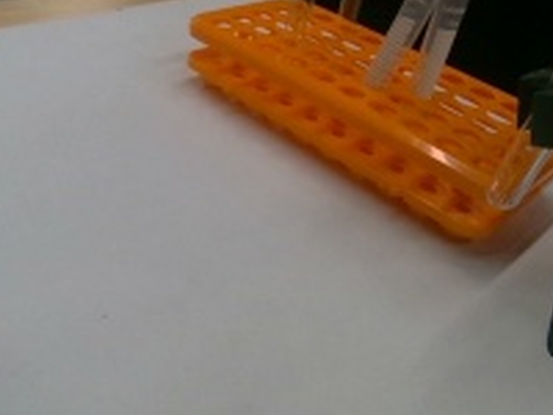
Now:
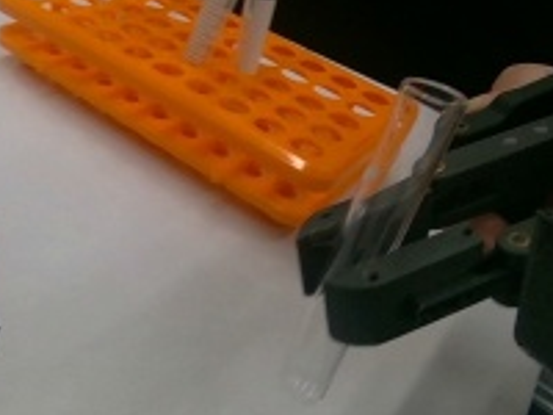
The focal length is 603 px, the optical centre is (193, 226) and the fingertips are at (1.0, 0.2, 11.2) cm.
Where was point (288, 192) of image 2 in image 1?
[464, 207]
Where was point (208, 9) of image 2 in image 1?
[394, 38]
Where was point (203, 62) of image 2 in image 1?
[382, 86]
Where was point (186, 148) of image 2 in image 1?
[365, 163]
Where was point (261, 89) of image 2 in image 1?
[436, 113]
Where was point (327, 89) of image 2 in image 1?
[498, 115]
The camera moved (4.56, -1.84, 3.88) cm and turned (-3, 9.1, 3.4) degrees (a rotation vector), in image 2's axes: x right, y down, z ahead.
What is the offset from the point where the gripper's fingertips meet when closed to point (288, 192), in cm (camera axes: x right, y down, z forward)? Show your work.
Match in image 1: (464, 207)
Lens distortion: small
Without the rotation = (464, 207) rotated by (3, -9.1, -3.4) degrees = (354, 165)
Shift in x = 354 - 288 = 66 px
Pixels from centre = 354 - 193 = 161 px
Depth = (focal length * move right - pixels from centre * move ahead) / shift = (603 * 4.56 - 161 * 3.88) / 66 = (2749.68 - 624.68) / 66 = 2125 / 66 = 32.2 cm
Right of the camera = (x - centre x) * depth / focal length = (288 - 193) * 32.2 / 603 = 5.1 cm
Down from the camera = (y - centre y) * depth / focal length = (192 - 226) * 32.2 / 603 = -1.8 cm
From the fingertips = (right, down, depth) - fingertips = (5.1, -1.8, 32.2) - (1.0, 0.2, 11.2) = (4.1, -2.0, 21.0) cm
Would closing now pinch that exact spot? no
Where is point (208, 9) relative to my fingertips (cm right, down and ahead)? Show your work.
Match in image 1: (394, 38)
Lens distortion: small
Without the rotation = (394, 38) rotated by (3, -9.1, -3.4) degrees = (283, 2)
Shift in x = 283 - 208 = 75 px
Pixels from centre = 283 - 193 = 90 px
Depth = (focal length * move right - pixels from centre * move ahead) / shift = (603 * 4.56 - 90 * 3.88) / 75 = (2749.68 - 349.2) / 75 = 2400.48 / 75 = 32.0 cm
Right of the camera = (x - centre x) * depth / focal length = (208 - 193) * 32.0 / 603 = 0.8 cm
Down from the camera = (y - centre y) * depth / focal length = (9 - 226) * 32.0 / 603 = -11.5 cm
From the fingertips = (right, down, depth) - fingertips = (0.8, -11.5, 32.0) - (1.0, 0.2, 11.2) = (-0.2, -11.7, 20.8) cm
Would closing now pinch that exact spot? no
